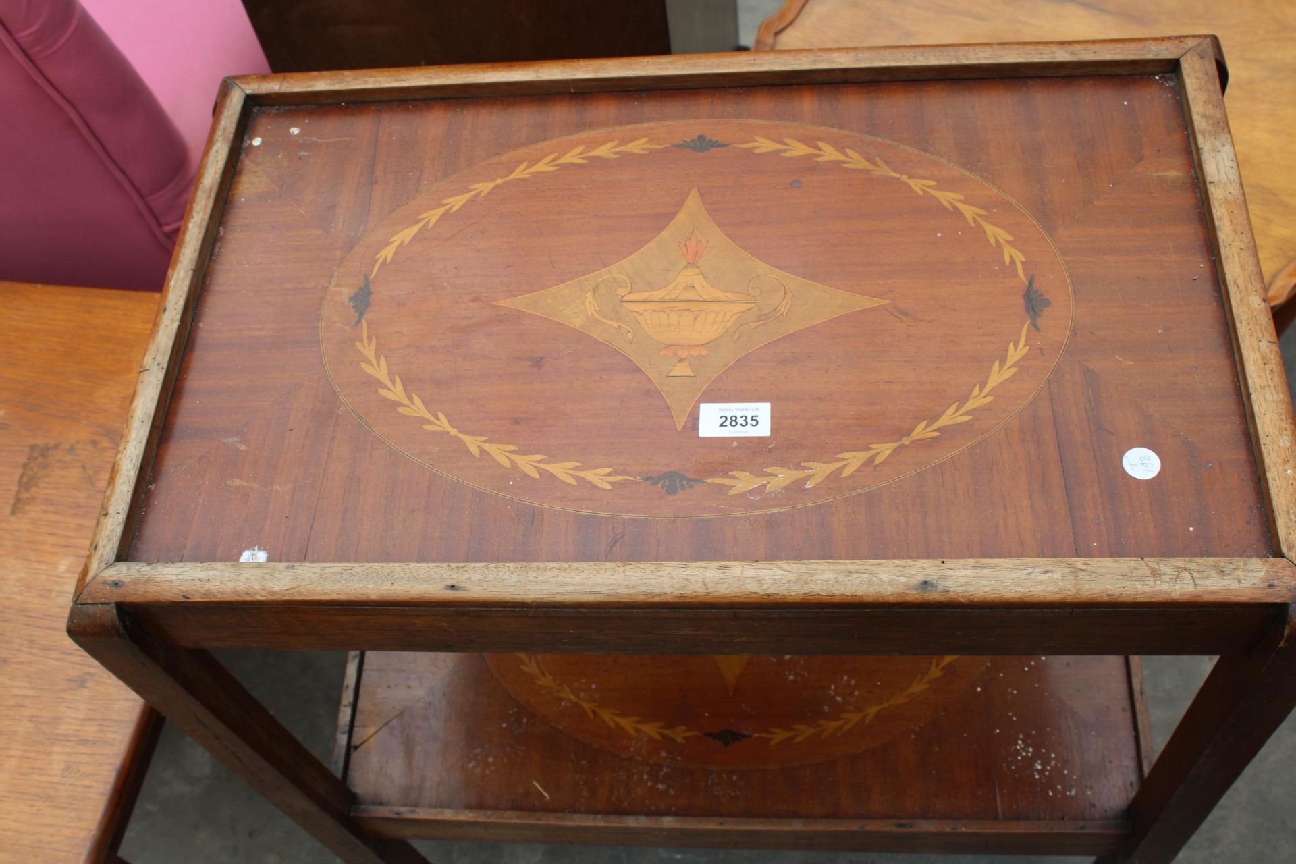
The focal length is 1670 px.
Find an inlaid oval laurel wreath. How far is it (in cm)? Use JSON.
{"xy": [734, 477], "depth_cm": 94.3}
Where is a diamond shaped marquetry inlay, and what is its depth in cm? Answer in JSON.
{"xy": [688, 306], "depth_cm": 101.9}
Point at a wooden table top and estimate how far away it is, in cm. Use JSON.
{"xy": [691, 293], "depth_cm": 102.3}
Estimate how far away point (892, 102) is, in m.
1.090
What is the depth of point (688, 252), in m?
1.041
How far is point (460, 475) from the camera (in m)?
0.961
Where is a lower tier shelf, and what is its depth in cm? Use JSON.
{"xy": [749, 750], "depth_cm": 119.1}
